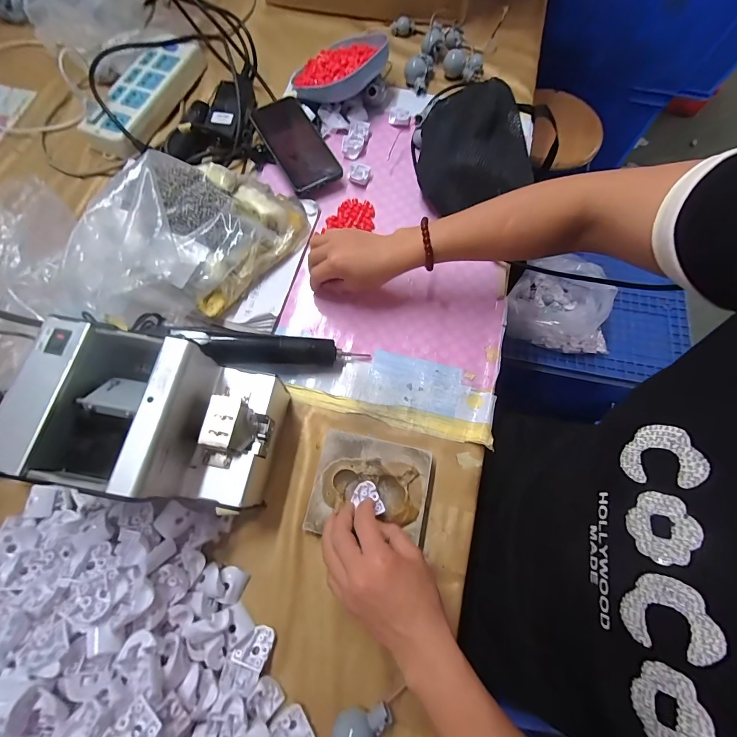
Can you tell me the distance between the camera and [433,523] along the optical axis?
38.0 cm

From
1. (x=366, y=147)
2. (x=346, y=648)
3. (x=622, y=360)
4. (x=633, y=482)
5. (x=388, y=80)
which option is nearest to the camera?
(x=633, y=482)

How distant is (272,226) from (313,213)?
0.074 m

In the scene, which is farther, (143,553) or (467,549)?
(467,549)

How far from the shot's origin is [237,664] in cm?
32.5

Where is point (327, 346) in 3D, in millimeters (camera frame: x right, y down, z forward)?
(-48, -26, 417)

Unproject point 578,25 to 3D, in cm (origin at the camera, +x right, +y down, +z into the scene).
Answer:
(54.9, -89.5, 92.8)

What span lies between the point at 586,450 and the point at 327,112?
0.612 metres

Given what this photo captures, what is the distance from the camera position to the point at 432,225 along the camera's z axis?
0.387m

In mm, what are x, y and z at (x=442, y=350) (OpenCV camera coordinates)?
(91, -22, 437)

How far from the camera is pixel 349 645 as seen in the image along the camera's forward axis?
1.150 ft

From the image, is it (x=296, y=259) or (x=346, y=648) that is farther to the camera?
(x=296, y=259)

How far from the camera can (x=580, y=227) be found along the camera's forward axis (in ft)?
1.054

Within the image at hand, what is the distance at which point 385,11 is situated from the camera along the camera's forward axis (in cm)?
76.0

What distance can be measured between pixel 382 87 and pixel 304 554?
2.260 feet

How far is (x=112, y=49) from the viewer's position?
23.66 inches

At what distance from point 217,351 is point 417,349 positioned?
0.231 metres

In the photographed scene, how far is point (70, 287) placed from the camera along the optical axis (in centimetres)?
40.7

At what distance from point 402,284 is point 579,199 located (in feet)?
0.711

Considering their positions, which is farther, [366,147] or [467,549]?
[366,147]

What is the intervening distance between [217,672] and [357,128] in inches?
27.73

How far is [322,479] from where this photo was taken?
36.8 cm

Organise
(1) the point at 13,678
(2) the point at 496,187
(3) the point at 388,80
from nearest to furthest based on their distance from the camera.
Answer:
1. (1) the point at 13,678
2. (2) the point at 496,187
3. (3) the point at 388,80
